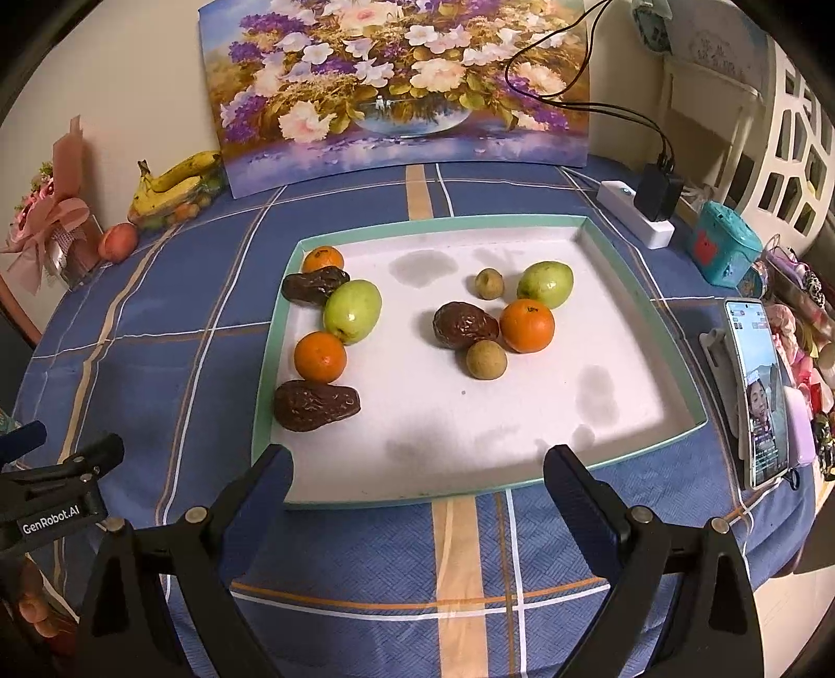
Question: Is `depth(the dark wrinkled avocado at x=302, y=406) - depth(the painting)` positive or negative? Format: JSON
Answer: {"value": "negative"}

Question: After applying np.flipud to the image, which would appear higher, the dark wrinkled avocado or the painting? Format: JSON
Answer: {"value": "the dark wrinkled avocado"}

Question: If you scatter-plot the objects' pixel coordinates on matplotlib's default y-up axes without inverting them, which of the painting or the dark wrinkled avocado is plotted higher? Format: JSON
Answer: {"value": "the dark wrinkled avocado"}

